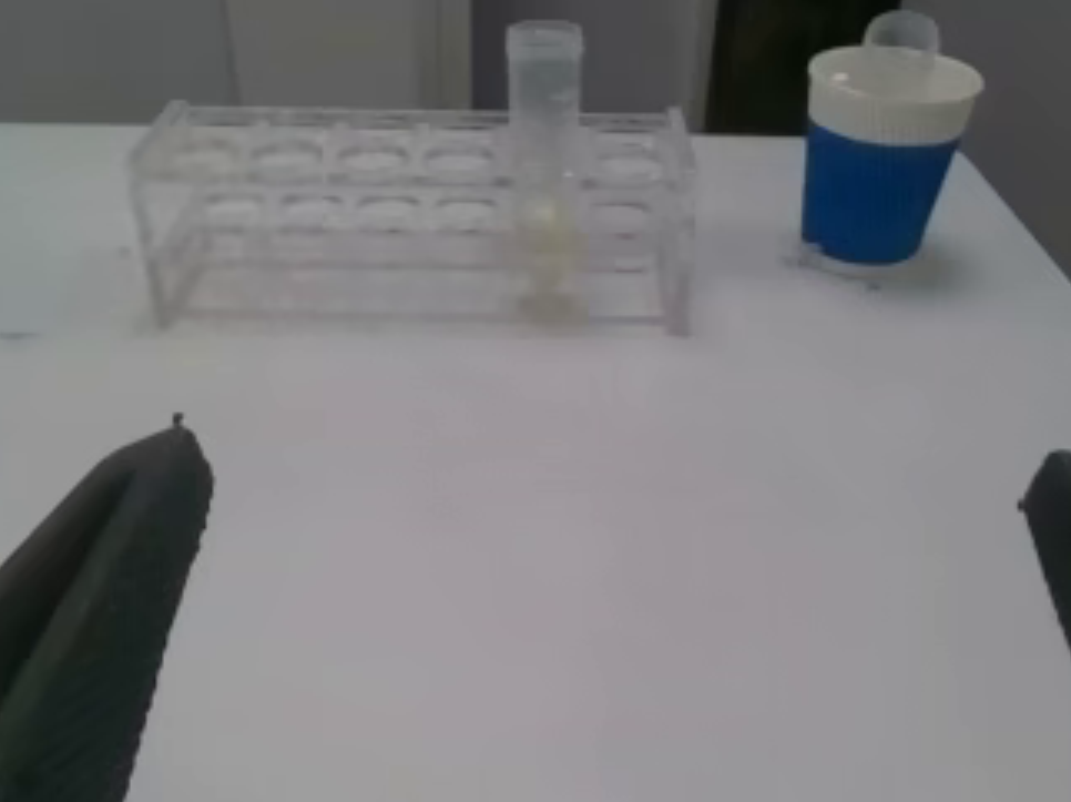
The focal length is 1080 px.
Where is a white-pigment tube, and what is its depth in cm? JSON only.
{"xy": [543, 164], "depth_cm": 46.4}
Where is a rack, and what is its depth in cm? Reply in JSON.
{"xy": [404, 214], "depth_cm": 48.2}
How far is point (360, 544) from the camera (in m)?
0.370
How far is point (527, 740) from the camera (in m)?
0.309
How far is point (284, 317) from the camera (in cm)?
48.7
